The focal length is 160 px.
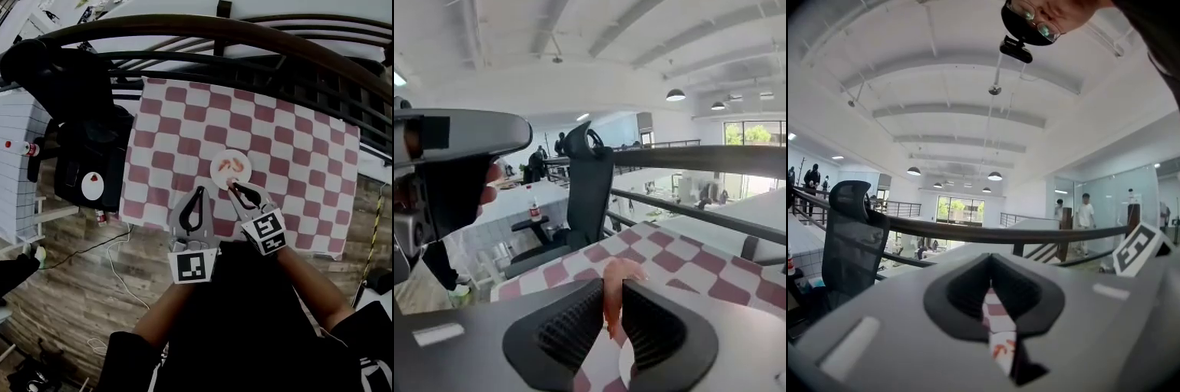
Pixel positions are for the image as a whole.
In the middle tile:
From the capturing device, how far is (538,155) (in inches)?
95.21

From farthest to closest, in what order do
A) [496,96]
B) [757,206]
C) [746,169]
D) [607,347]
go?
[496,96], [757,206], [746,169], [607,347]

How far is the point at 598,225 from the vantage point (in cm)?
67.7

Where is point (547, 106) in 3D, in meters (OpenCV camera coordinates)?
(-1.100, -2.221, 3.778)

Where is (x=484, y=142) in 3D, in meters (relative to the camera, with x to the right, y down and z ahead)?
(-0.064, -0.032, 0.089)

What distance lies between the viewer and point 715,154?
0.366 meters

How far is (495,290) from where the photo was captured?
15.53 inches

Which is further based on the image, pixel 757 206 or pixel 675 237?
pixel 757 206

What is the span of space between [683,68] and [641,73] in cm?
137.3

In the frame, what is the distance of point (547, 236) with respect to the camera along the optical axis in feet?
3.595

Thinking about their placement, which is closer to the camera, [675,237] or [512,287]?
[512,287]

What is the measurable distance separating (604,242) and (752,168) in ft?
1.617

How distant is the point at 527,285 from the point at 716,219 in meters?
0.599

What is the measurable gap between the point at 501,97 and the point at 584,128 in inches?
154.90

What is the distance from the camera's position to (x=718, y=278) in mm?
279

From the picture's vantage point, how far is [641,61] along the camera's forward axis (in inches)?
148.65

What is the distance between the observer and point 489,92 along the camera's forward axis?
3.194 meters
